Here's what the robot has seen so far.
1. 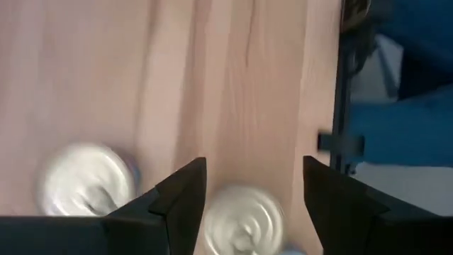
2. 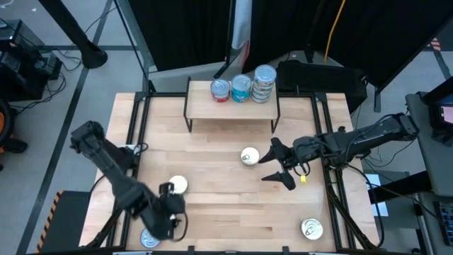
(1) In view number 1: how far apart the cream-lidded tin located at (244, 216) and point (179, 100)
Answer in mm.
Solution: Around 141 mm.
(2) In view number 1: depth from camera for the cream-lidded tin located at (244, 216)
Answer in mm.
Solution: Around 217 mm.
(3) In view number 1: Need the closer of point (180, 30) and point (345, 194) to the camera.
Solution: Point (345, 194).
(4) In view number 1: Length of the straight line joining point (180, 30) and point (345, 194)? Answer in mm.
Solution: Around 252 mm.
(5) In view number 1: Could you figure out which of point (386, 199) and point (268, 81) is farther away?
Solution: Point (268, 81).
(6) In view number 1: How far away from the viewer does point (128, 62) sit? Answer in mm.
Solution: Around 256 mm.
